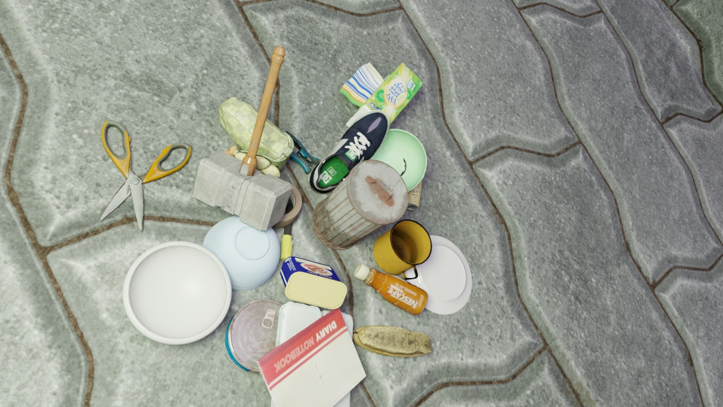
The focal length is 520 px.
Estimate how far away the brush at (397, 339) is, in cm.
107.0
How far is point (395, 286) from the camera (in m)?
1.077
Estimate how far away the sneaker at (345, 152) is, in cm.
111.7
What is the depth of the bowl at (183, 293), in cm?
89.9
